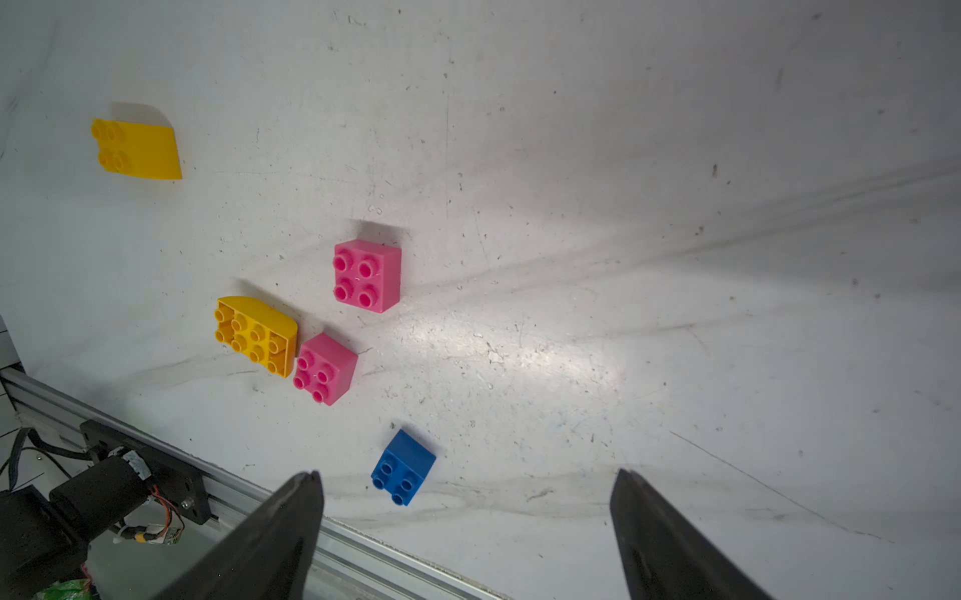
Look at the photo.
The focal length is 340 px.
The pink cube at 365,263 lies roughly 121 mm from the fingertips.
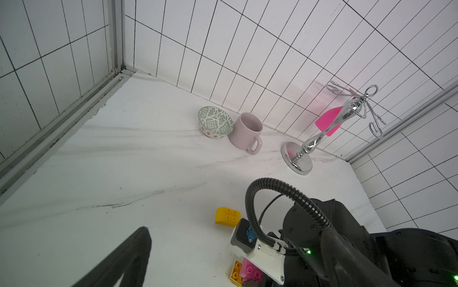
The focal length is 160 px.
The lilac mug lies roughly 420 mm from the fingertips.
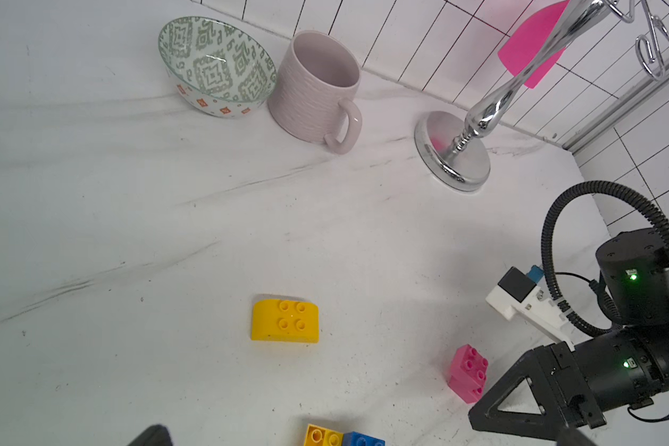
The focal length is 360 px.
The patterned bowl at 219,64 lies roughly 434 mm from the fingertips.
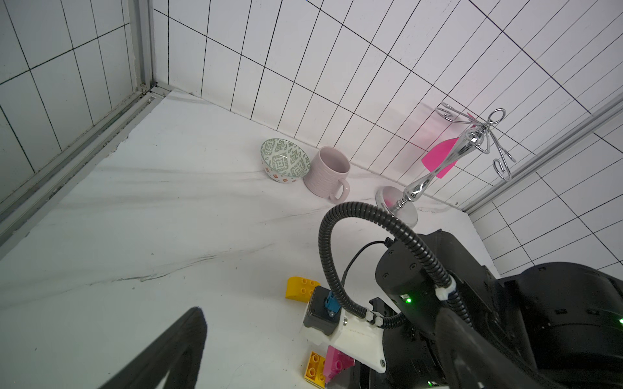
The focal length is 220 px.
The lilac mug lies roughly 422 mm from the fingertips.
